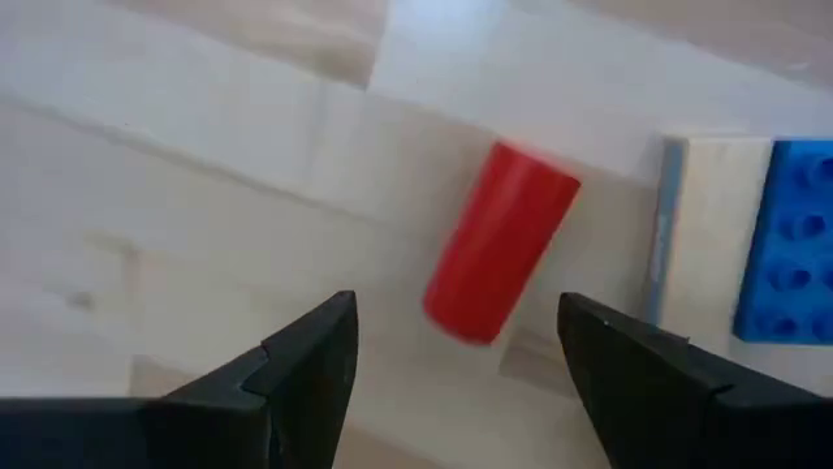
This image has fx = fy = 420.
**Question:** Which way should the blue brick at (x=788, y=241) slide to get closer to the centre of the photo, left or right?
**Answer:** left

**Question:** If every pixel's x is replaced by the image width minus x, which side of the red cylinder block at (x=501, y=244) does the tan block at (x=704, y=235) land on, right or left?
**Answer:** left

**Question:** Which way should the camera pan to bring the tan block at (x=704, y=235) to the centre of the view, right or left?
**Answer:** right

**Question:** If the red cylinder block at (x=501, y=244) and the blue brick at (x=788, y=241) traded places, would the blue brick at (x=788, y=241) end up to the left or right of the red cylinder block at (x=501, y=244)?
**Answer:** left

